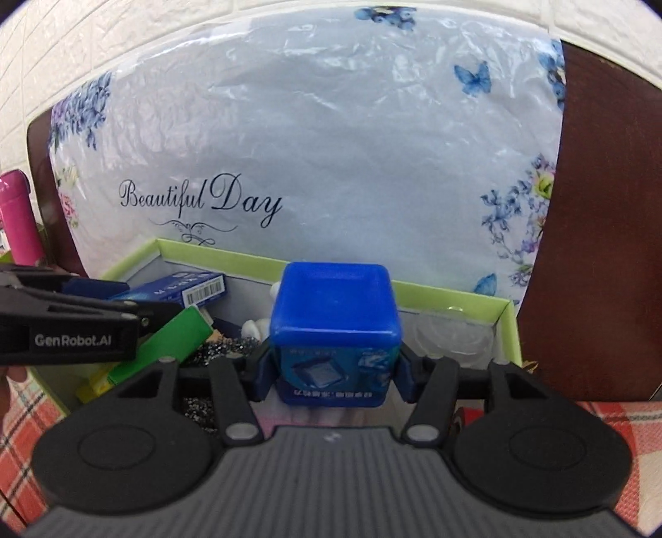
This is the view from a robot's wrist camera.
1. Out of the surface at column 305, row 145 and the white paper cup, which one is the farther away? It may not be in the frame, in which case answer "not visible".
not visible
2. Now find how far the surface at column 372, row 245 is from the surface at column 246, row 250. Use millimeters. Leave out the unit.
88
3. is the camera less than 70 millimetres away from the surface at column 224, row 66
No.
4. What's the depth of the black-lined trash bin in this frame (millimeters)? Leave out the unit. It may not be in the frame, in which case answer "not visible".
not visible
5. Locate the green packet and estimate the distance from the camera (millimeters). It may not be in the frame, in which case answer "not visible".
column 174, row 339, 132 millimetres
